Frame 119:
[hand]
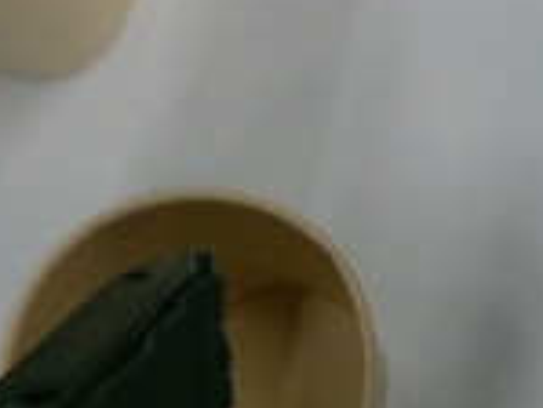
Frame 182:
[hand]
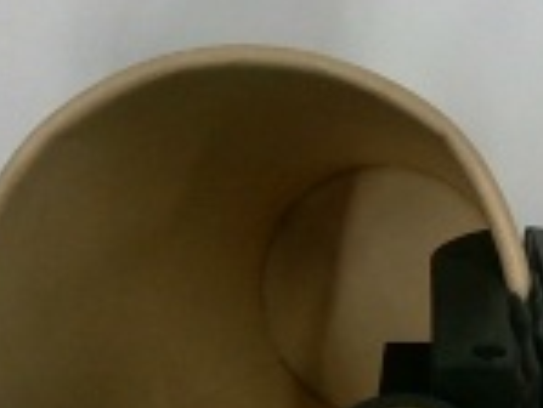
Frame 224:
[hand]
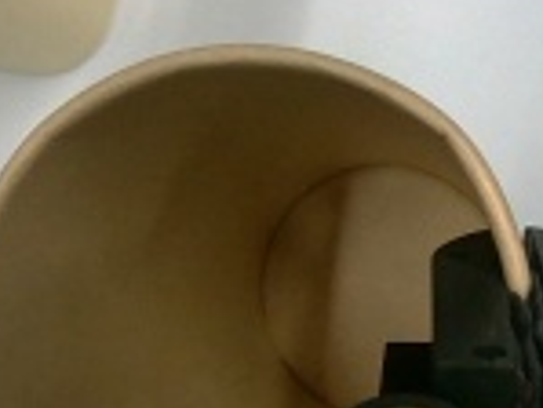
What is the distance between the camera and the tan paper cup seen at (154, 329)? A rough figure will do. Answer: 15 centimeters
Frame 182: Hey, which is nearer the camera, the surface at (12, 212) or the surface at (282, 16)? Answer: the surface at (12, 212)
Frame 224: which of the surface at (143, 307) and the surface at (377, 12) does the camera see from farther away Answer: the surface at (377, 12)
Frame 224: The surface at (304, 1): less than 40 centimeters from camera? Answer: yes
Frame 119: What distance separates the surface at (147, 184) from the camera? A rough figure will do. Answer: 25 centimeters
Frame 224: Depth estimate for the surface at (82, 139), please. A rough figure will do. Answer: 11 centimeters
